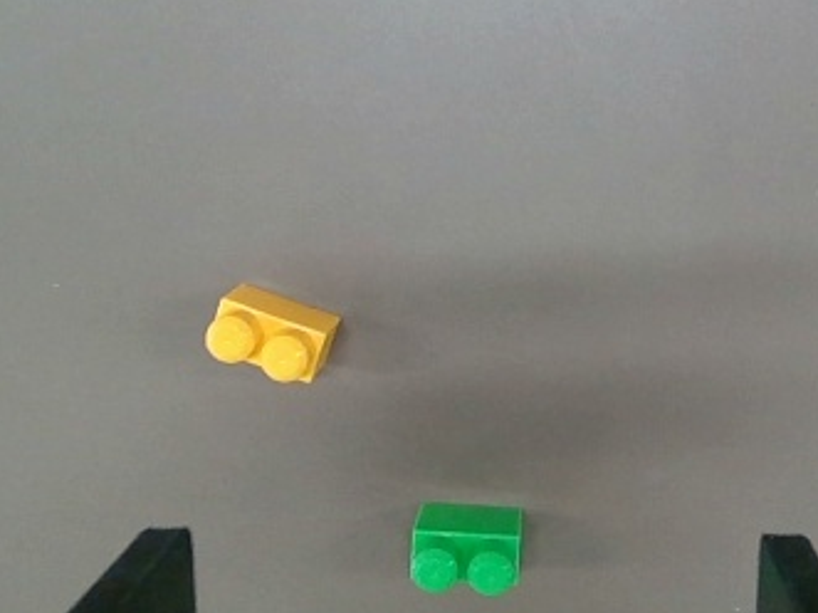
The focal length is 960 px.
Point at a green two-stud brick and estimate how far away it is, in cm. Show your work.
Pixel: (470, 542)
Endpoints: (414, 546), (520, 551)
Size in the image = √((520 − 414)² + (551 − 546)²) = 106 px
Actual size ≈ 6.1 cm
Distance = focal length × actual size ÷ size in the image = 960 × 6.1 ÷ 106 = 55.2 cm
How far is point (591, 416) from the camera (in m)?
0.579
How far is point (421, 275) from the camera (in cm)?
56.7
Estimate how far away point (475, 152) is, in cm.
55.7
